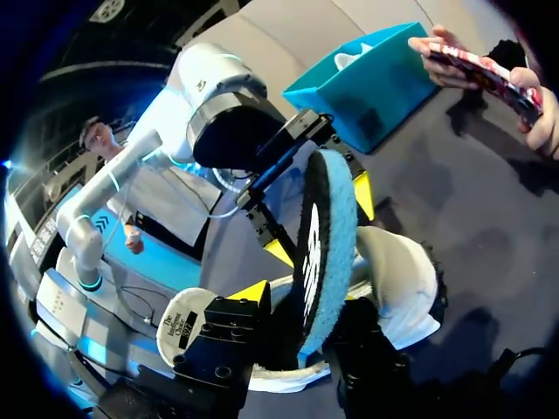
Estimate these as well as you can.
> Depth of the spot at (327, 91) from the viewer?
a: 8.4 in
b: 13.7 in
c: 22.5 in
a
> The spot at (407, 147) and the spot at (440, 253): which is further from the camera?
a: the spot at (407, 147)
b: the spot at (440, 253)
a
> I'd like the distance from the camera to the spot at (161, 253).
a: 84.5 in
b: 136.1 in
a
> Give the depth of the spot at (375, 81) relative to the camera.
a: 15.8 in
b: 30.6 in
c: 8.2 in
c
